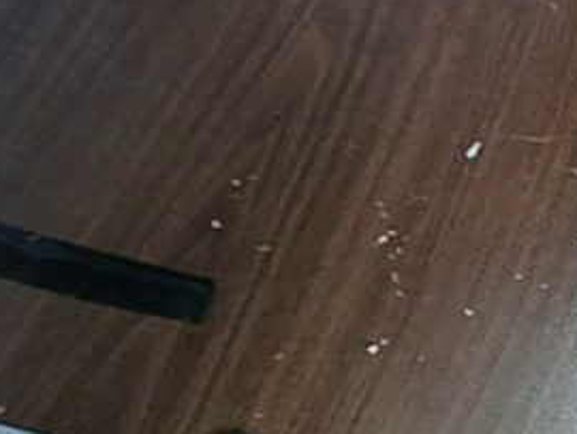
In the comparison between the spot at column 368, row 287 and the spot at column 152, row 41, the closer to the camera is the spot at column 368, row 287.
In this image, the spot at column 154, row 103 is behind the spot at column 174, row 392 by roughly 2.1 in.
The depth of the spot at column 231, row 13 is 14.5 in.
